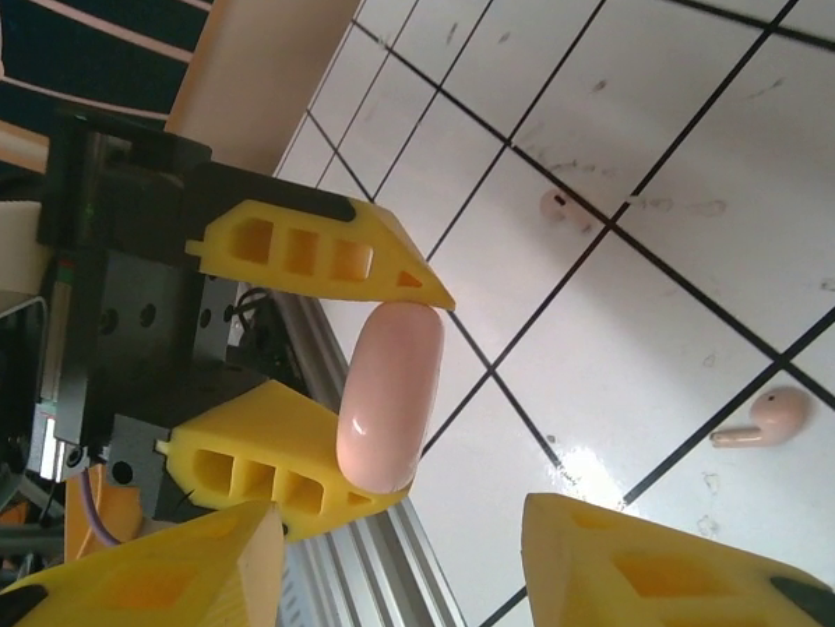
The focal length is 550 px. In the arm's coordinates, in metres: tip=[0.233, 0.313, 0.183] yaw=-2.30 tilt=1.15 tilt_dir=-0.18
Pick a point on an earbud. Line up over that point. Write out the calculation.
Earbud: at (781, 412)
Going straight down, the gripper lands at: (768, 543)
Offset right in the picture ~ 0.019 m
Offset up in the picture ~ 0.042 m
Picture right, in the arm's axes = (cos(yaw), sin(yaw)) = (cos(-2.30), sin(-2.30)) = (-0.666, -0.746)
Picture up, in the arm's axes = (-sin(yaw), cos(yaw)) = (0.746, -0.666)
Move = offset right * picture right + offset up * picture up = 0.019 * (-0.666, -0.746) + 0.042 * (0.746, -0.666) = (0.019, -0.042) m
Goal = tip + move = (0.233, 0.313) + (0.019, -0.042) = (0.252, 0.271) m
Distance to move = sqrt(0.019**2 + (-0.042)**2) = 0.046 m
Already lined up (within 0.02 m)? 0.046 >= 0.02, so no
